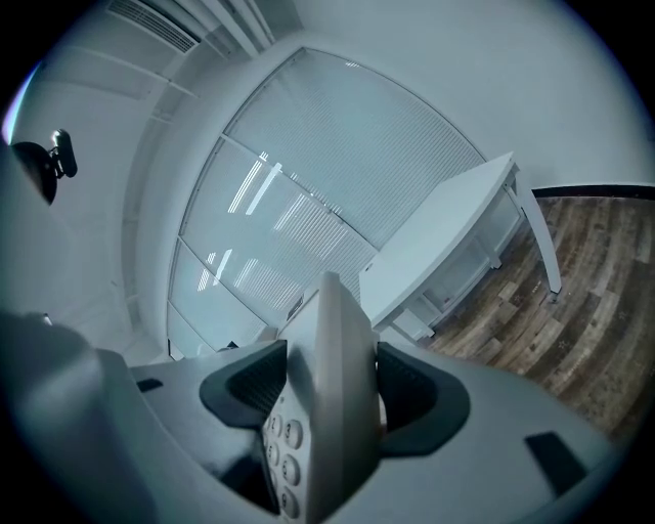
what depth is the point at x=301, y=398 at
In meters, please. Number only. 0.065
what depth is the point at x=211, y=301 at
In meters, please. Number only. 1.327
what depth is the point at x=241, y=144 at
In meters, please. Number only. 0.947
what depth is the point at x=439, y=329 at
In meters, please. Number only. 0.959
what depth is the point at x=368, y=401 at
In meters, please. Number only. 0.063
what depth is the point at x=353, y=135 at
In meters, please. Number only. 0.839
